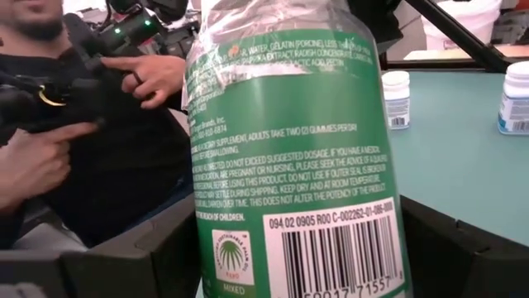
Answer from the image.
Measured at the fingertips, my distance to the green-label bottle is 5 centimeters.
